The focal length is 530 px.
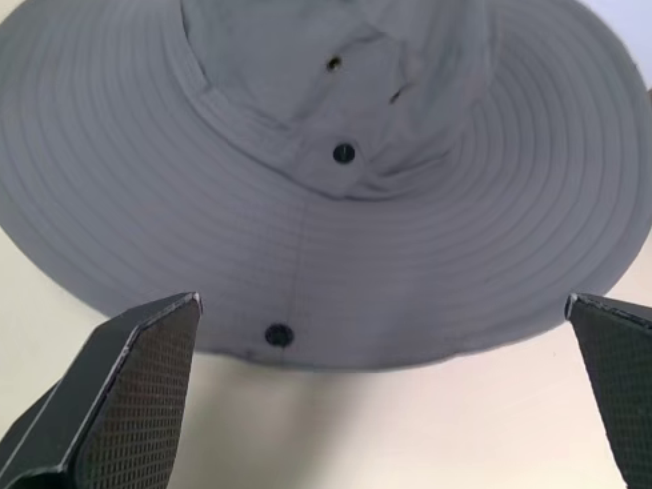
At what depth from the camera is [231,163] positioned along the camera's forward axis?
0.622 ft

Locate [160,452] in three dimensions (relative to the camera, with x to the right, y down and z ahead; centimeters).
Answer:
(-2.5, 3.2, 7.7)

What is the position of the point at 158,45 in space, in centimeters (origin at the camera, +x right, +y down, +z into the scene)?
(-6.9, -8.1, 21.5)

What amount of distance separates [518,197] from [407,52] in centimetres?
7.6

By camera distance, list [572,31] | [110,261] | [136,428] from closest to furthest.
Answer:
1. [136,428]
2. [110,261]
3. [572,31]

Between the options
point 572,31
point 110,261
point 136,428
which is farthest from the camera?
point 572,31

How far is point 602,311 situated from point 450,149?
13.6 cm

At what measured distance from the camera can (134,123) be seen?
0.193 m

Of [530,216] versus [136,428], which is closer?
[136,428]

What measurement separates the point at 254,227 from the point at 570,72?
16.6cm

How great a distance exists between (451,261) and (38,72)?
0.174m

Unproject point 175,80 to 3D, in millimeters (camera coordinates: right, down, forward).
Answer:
(-60, -65, 209)

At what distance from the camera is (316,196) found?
0.631ft

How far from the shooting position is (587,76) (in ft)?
0.803

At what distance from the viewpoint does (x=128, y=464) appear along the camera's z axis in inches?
2.60

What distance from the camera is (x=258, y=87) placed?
0.195 metres

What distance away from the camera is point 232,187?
7.35 inches

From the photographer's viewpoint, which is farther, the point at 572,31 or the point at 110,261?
the point at 572,31

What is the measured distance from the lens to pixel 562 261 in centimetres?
20.0

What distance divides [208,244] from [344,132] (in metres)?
0.066

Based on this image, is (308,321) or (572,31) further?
(572,31)

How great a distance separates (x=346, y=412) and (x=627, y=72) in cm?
19.8

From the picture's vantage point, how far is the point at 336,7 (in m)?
0.166
